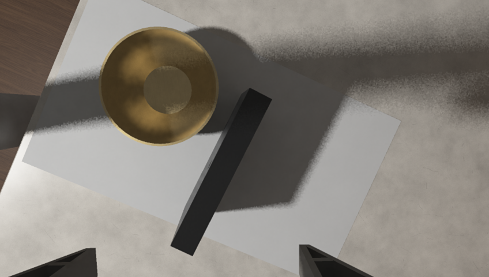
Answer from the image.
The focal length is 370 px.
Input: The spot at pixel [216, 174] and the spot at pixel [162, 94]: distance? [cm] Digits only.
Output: 18.8
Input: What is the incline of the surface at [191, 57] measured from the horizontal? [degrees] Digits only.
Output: 52
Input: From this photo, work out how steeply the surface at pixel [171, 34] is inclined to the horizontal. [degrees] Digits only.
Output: 82
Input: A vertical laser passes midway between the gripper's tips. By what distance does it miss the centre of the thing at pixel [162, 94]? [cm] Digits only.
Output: 10.8
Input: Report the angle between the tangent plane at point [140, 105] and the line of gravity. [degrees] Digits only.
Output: 50
